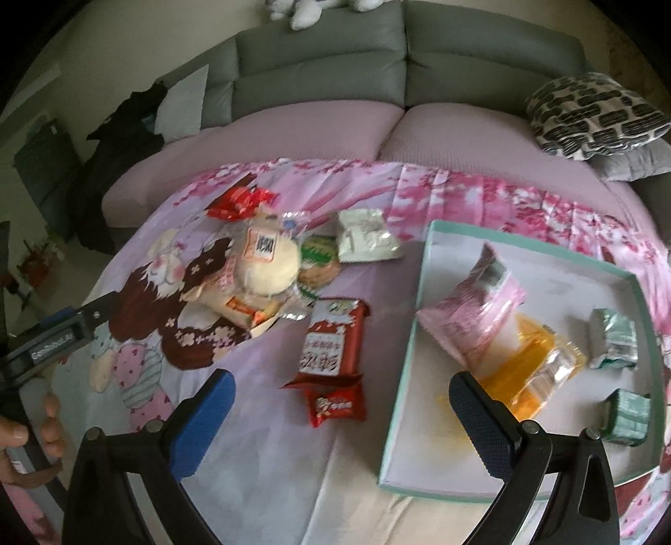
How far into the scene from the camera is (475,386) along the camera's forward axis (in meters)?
0.086

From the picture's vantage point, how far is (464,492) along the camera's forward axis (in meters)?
0.124

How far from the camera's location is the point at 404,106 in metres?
0.740

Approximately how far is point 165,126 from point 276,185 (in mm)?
1167

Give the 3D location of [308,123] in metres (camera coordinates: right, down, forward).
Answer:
(-0.088, -0.478, 0.595)

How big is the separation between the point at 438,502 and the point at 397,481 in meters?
0.035

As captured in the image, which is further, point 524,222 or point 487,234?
point 524,222

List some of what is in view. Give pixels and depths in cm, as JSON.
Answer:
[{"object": "teal-rimmed box", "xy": [403, 377], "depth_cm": 15.6}, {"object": "large red packet", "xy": [331, 340], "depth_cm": 18.8}, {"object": "pink packet", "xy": [474, 319], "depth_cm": 15.7}, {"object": "white-green packet", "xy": [365, 239], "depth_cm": 24.3}, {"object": "yellow packet", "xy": [533, 369], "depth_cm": 11.9}, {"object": "small red candy packet", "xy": [336, 405], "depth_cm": 16.7}]

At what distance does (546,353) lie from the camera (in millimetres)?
121

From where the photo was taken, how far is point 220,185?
0.411 meters

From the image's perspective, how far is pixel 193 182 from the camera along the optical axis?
1.475ft

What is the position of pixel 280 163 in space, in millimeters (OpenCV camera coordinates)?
(-112, -248, 430)

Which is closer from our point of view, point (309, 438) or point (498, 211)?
point (309, 438)

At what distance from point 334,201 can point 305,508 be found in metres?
0.332

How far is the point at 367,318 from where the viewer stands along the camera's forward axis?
0.219 meters

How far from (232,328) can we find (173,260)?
0.550 feet

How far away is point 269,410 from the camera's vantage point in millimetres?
184

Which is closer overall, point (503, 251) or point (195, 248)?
point (503, 251)
